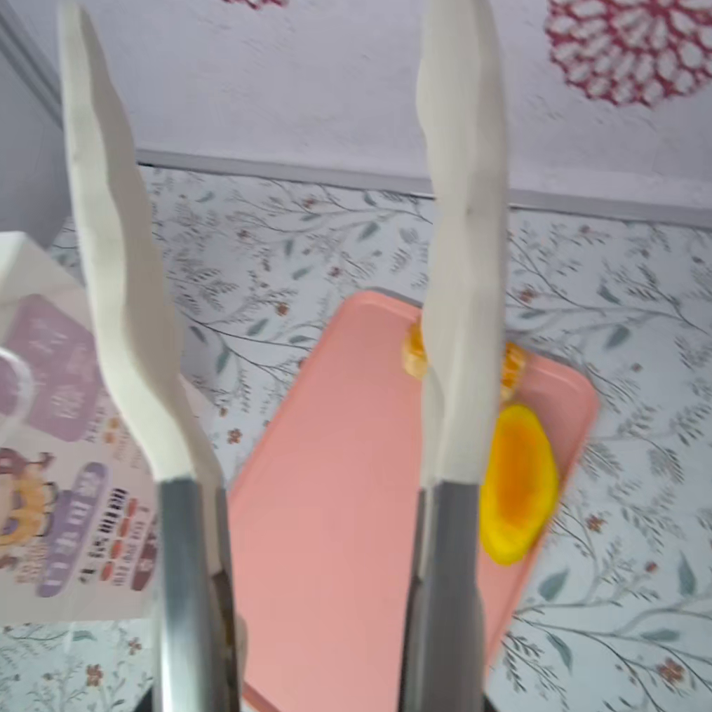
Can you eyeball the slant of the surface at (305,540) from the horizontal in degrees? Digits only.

1

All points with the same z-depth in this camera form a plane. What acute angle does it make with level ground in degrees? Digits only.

29

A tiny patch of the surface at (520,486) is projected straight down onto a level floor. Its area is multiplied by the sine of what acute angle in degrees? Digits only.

84

